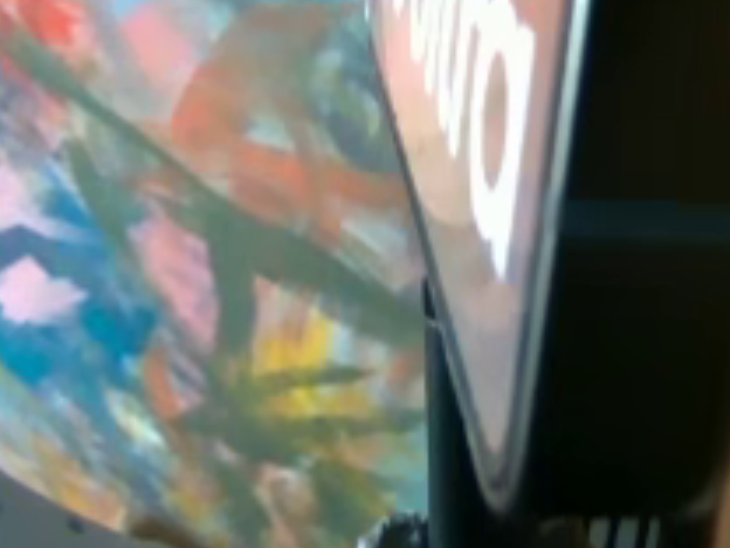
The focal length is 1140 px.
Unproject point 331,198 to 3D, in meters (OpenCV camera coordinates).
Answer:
(-0.027, -0.068, 1.008)

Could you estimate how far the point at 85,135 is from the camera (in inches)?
41.60

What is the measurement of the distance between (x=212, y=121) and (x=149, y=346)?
0.357m

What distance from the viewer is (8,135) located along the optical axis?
3.586 ft

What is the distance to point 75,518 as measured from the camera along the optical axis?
1.042 ft

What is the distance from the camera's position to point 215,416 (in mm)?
1315

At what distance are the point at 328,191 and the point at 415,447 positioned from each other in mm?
354

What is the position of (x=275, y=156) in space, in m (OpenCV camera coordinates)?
(-0.075, -0.104, 0.995)

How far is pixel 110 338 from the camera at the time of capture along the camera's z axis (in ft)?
4.191

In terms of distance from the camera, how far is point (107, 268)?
1.191m

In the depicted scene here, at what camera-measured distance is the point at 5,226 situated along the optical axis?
120.0 centimetres

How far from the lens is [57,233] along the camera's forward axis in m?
1.180

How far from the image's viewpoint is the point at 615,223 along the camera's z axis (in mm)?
51

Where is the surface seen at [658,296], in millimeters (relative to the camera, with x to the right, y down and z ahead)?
(14, 1, 52)
